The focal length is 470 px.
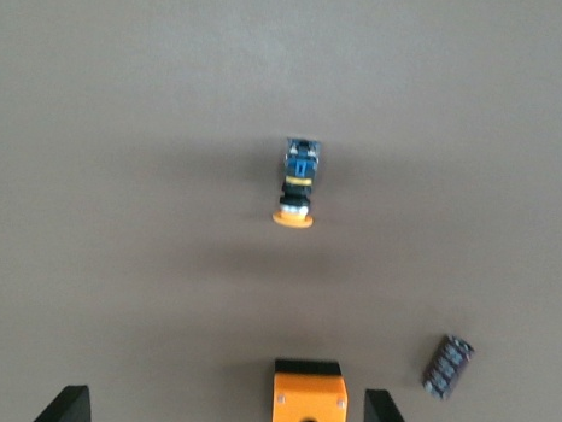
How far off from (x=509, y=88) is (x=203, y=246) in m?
0.33

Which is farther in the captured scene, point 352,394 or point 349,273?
point 352,394

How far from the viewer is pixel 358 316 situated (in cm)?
49.5

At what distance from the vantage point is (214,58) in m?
0.43

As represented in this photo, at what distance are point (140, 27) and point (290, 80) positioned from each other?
0.472 ft

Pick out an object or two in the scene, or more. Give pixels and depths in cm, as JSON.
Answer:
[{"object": "orange box", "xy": [310, 410], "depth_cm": 45.6}, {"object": "orange-yellow capped button", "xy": [298, 185], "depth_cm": 42.7}]

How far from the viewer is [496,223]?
18.58 inches

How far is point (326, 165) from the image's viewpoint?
45.6 cm

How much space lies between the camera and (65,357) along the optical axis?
0.50m

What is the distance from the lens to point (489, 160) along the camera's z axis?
45.7 centimetres

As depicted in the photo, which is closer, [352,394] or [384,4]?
[384,4]

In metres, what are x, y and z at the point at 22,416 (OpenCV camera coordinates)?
(-0.304, 0.242, 0.522)

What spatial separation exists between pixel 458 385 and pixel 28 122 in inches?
20.78

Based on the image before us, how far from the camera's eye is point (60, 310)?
49.1cm

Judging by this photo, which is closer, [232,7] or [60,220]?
[232,7]

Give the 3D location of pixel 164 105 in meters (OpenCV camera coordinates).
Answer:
(-0.110, -0.099, 0.441)

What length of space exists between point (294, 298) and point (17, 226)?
0.30 meters

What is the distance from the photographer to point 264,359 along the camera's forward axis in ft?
1.66
